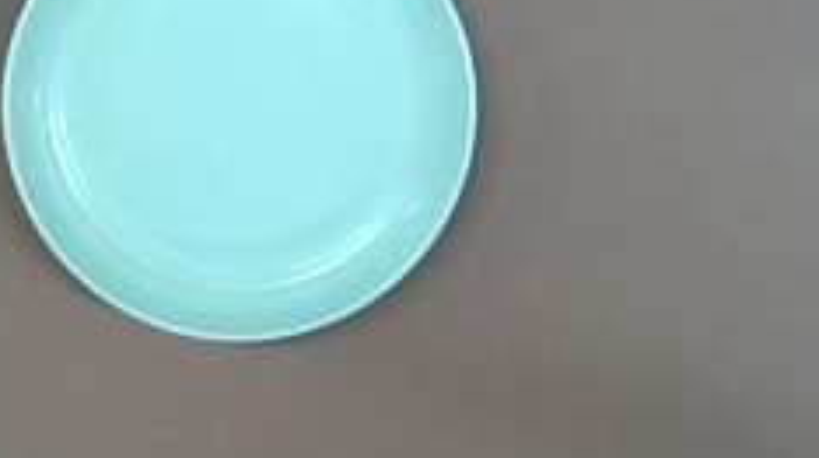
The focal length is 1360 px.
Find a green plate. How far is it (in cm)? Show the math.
Location: (239, 110)
Endpoints: (1, 106), (477, 106)
Span in pixels = 477 - 1 = 476 px
Actual span ~ 20.1 cm
Distance = focal length * actual span / span in pixels = 1360 * 20.1 / 476 = 57.4 cm
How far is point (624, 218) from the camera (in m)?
0.608
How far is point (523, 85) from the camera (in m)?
0.597
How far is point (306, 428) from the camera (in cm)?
61.9
